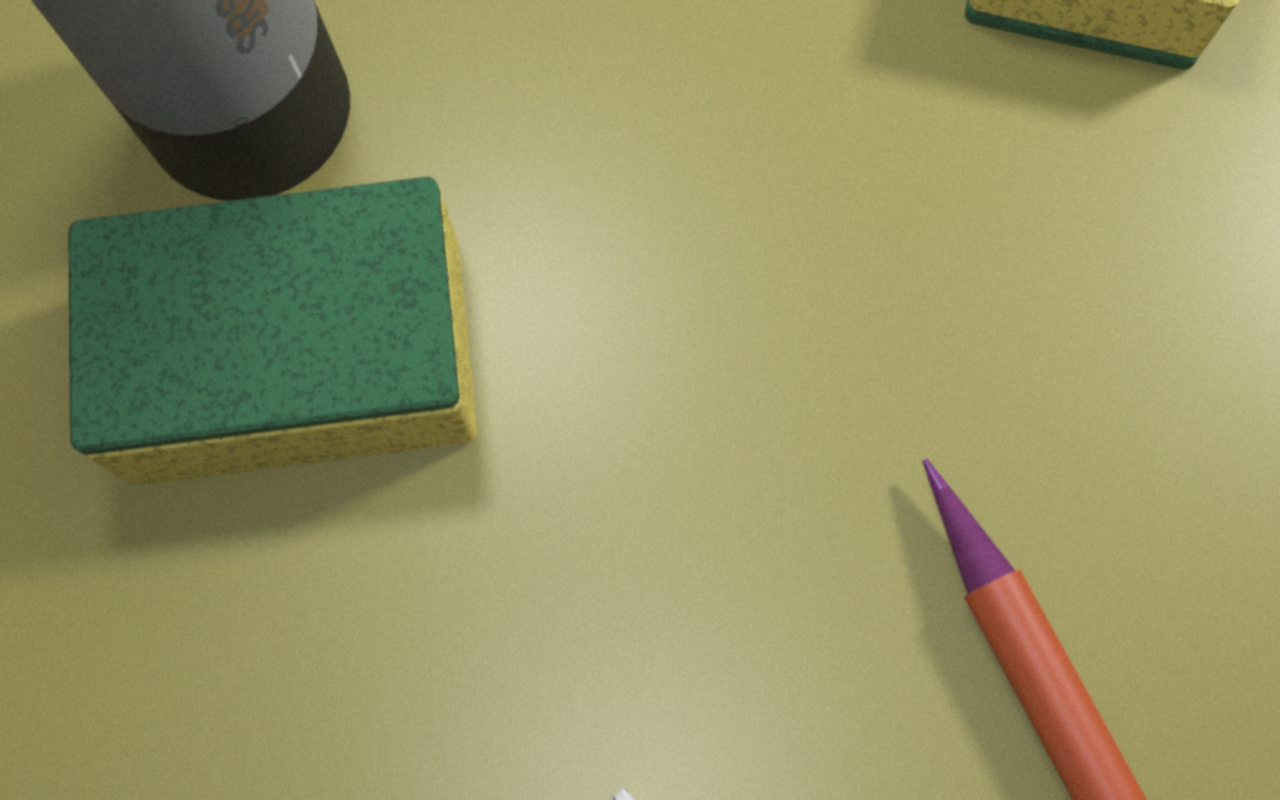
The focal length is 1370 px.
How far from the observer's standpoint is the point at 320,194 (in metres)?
0.344

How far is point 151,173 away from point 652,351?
0.153m

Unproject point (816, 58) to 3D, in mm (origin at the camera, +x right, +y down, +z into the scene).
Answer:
(51, -99, 398)

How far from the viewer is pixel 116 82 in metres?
0.328

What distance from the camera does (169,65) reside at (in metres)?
0.318

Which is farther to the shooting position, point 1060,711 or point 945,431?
point 945,431

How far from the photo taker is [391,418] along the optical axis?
335mm

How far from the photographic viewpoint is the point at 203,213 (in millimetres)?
343

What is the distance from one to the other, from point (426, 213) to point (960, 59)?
165mm

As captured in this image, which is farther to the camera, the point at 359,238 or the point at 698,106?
the point at 698,106

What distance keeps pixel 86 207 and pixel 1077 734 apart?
0.300 m

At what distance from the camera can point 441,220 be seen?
343mm

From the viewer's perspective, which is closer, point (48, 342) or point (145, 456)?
point (145, 456)

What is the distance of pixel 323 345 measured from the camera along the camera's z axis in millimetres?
333

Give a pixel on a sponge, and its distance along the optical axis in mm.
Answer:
(268, 332), 334 mm

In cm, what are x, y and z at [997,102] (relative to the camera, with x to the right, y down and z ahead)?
(10.3, -8.5, 39.3)

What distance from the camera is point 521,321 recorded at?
0.376 metres

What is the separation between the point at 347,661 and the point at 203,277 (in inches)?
4.07
